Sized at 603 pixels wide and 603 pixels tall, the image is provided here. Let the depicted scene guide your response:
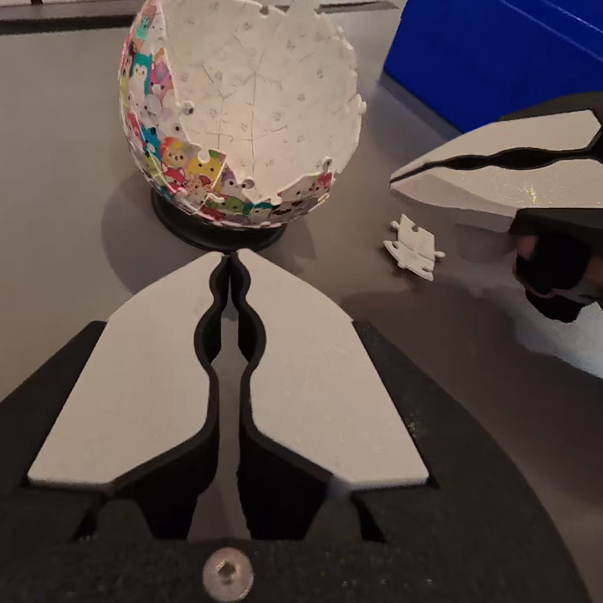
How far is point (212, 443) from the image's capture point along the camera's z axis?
0.072m

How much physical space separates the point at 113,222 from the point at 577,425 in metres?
0.289

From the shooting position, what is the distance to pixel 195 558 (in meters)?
0.050

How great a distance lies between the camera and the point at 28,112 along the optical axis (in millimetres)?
256

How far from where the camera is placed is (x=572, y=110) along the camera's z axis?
218mm

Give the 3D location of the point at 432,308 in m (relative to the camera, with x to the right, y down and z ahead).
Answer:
(0.078, 0.004, 0.280)

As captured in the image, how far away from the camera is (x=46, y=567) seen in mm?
46

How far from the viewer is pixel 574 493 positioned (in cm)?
23.8

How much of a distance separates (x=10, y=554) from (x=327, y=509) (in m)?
0.043

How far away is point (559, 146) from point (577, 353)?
0.151 meters

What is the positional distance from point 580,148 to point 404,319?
4.60 inches

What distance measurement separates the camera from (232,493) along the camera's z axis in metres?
0.175

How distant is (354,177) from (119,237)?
0.625 feet

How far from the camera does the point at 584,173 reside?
0.642 ft

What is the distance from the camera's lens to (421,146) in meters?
0.396

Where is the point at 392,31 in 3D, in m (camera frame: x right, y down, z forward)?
(0.108, -0.345, 0.543)

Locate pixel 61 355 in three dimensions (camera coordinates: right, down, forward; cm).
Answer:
(-5.0, 1.1, 7.9)
